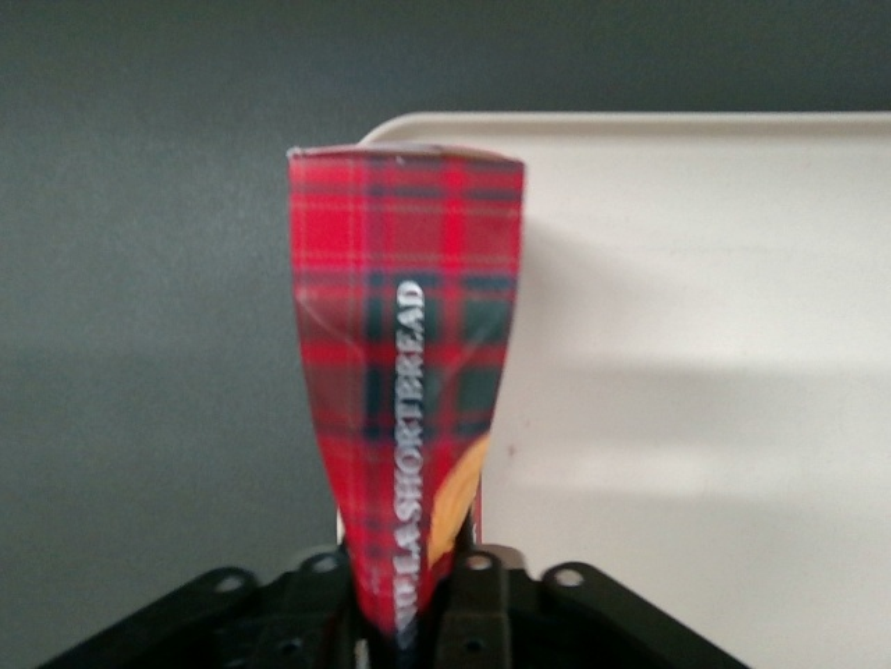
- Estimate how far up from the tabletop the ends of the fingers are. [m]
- approx. 0.054 metres
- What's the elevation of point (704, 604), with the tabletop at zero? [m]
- approx. 0.000 metres
